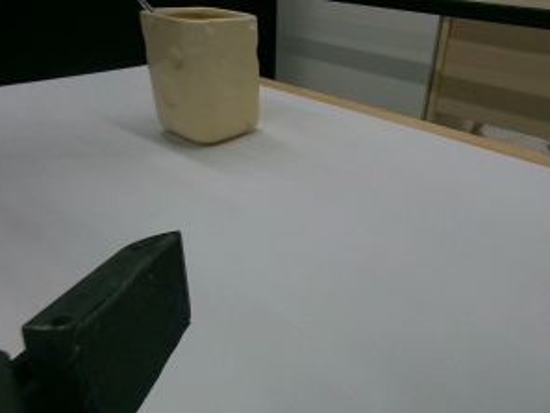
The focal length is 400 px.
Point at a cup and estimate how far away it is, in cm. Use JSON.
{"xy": [200, 39], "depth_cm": 32.6}
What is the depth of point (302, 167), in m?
0.354
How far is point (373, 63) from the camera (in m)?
1.565
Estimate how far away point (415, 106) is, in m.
1.543
